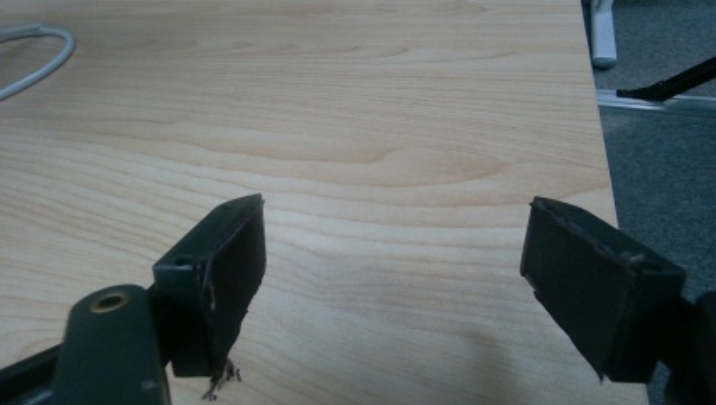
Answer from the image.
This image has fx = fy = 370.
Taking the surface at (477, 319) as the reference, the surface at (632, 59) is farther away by 110.5 centimeters.
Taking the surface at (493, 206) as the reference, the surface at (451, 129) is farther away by 3.4 centimeters.
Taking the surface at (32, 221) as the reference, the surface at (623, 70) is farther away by 101.8 centimeters.
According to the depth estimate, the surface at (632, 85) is 113.7 centimeters from the camera.
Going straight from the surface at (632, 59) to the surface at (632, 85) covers 15.8 centimeters.
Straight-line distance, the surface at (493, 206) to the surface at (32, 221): 21.4 centimeters.
